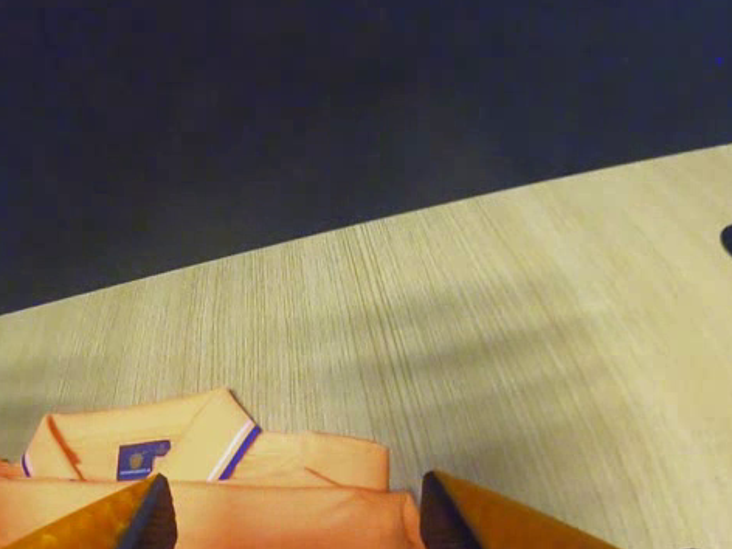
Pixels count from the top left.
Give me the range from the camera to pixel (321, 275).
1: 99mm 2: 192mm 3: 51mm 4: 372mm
4
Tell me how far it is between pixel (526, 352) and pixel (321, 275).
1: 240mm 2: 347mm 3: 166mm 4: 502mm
3
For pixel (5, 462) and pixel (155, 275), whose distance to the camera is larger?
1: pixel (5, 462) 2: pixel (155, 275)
2
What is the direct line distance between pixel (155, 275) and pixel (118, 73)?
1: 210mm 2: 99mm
1
